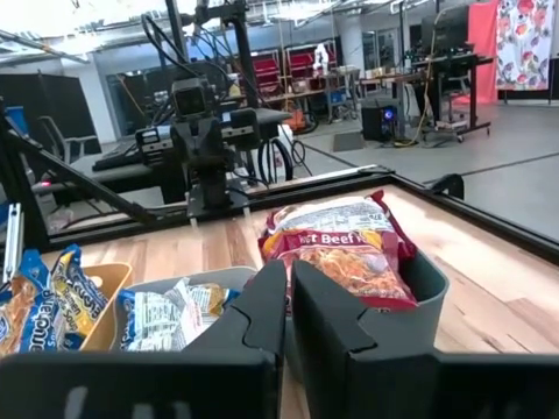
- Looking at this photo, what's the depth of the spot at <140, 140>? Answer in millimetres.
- The depth is 580 mm.
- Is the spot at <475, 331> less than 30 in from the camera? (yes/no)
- Yes
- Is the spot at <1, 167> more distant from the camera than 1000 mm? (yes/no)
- No
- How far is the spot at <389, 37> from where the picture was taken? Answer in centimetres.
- I'd say 523.8 cm.
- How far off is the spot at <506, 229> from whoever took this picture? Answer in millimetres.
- Close to 527 mm.
